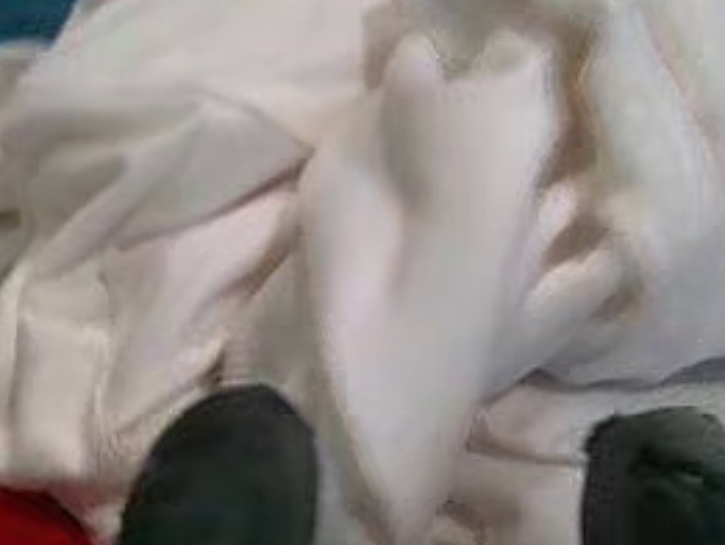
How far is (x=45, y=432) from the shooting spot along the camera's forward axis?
180 millimetres

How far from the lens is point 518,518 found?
132 mm

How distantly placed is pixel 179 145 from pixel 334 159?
1.35 inches

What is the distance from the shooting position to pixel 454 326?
131mm

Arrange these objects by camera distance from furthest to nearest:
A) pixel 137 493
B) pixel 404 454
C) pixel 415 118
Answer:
1. pixel 415 118
2. pixel 404 454
3. pixel 137 493

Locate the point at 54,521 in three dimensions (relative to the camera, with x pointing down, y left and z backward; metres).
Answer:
(0.040, 0.050, -0.180)

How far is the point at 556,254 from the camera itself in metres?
0.137

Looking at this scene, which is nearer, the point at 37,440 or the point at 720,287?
the point at 720,287

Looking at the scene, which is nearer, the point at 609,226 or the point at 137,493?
the point at 137,493

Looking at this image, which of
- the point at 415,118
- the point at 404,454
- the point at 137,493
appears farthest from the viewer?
the point at 415,118

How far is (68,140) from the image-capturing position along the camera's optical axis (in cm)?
21.3

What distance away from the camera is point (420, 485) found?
0.414 ft

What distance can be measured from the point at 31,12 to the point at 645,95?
0.892 ft

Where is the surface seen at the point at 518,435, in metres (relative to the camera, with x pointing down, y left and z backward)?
(0.020, -0.018, -0.134)

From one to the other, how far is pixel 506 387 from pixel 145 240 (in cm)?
7.8

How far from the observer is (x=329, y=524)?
0.129 meters

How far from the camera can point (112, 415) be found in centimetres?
17.1

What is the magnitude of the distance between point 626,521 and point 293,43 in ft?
0.452

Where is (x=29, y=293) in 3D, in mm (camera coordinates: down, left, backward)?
(4, 60, -202)

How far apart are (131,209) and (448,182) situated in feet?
0.221

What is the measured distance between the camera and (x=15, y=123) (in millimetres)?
224
